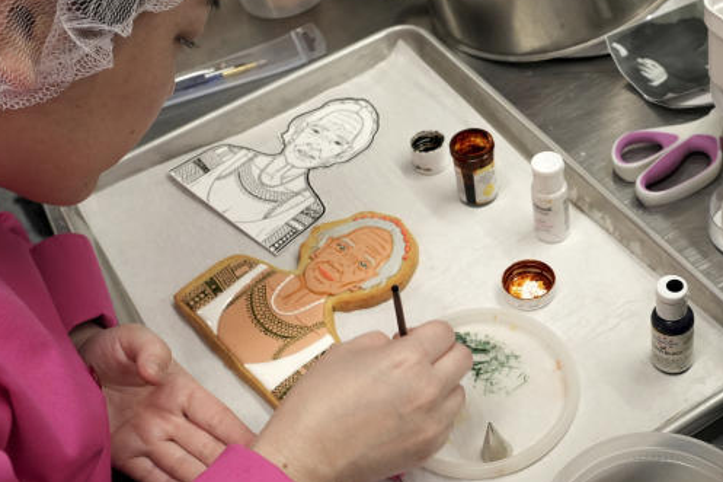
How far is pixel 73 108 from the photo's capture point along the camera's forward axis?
687 mm

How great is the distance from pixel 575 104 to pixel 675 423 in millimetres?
465

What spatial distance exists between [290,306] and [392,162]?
0.23 meters

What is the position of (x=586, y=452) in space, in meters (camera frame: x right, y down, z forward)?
(0.16, 0.15, 0.74)

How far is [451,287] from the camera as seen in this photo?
3.31ft

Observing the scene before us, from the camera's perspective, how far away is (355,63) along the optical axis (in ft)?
4.15

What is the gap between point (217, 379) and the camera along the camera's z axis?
972 mm

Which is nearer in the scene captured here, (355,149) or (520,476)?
(520,476)

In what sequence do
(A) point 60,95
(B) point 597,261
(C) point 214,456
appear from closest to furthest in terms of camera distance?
(A) point 60,95 → (C) point 214,456 → (B) point 597,261

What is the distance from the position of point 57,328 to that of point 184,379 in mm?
115

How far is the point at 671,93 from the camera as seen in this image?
3.67ft

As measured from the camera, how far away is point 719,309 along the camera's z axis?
2.95ft

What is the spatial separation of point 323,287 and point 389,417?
26cm

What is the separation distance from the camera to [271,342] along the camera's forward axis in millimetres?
973

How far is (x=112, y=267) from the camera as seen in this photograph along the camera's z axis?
43.0 inches

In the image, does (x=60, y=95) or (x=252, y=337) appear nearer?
(x=60, y=95)

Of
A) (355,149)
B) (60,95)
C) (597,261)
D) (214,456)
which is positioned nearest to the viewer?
(60,95)

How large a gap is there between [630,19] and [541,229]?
0.34m

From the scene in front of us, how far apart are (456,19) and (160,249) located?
1.50 feet

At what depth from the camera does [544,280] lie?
38.4 inches

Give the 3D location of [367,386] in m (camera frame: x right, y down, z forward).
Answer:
(0.00, 0.11, 0.79)

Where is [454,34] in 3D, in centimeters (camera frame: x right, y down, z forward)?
(12, -26, 127)

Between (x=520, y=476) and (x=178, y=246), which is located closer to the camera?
(x=520, y=476)
